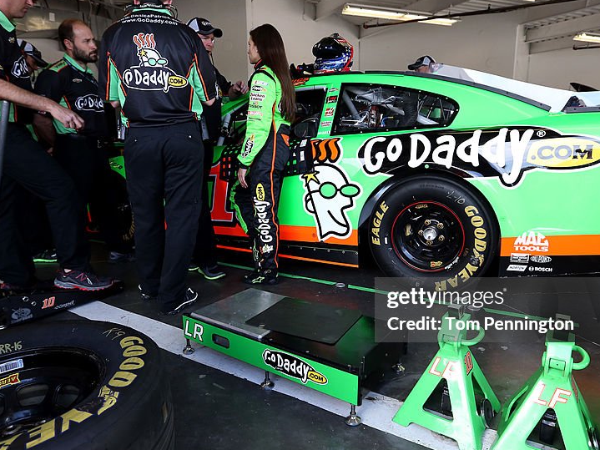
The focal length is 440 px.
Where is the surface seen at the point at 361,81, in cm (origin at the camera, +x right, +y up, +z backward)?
(42, 99, -302)

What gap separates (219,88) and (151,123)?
1.82 metres

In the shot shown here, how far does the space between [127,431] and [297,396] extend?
2.98ft

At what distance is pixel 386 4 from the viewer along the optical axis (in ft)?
39.7

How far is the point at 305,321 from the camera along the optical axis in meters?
2.06

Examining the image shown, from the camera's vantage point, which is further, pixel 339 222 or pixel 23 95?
pixel 339 222

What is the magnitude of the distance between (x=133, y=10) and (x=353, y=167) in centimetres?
162

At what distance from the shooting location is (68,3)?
11.3m

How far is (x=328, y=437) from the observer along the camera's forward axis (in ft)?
5.20

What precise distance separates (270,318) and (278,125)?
4.78 ft

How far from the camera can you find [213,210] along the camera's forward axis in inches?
140

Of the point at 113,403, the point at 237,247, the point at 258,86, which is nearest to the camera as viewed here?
the point at 113,403

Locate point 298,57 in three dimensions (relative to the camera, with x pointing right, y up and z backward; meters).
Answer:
(-0.05, 4.48, -11.70)

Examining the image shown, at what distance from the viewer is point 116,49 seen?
2450 mm

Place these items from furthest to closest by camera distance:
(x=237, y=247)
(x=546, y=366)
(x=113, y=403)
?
1. (x=237, y=247)
2. (x=546, y=366)
3. (x=113, y=403)

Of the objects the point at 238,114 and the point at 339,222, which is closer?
the point at 339,222

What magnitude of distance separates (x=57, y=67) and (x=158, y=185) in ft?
4.70

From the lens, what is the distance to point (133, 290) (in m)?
3.16

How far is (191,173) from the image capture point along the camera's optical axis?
8.60 ft

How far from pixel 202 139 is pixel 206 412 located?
1.79 meters

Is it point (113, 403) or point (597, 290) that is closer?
point (113, 403)

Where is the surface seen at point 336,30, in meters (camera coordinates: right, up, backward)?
(1.08, 5.77, -13.02)

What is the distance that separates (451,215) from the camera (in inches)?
111
